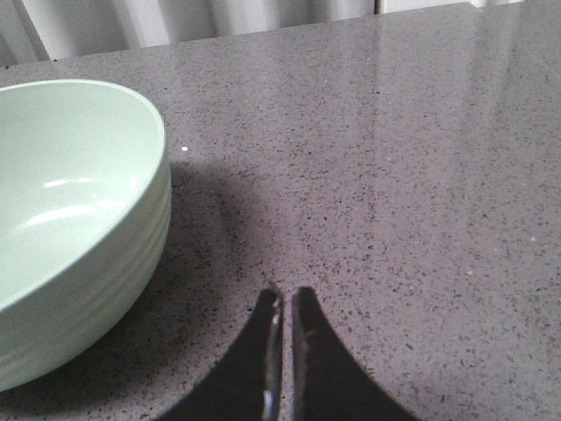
how much do we shift the wrist sideways to center the fingers on the bowl near (86, 186)
Answer: left: 136 millimeters
How far to go forward till I'm level with the bowl near (86, 186)?
Answer: 190 millimeters
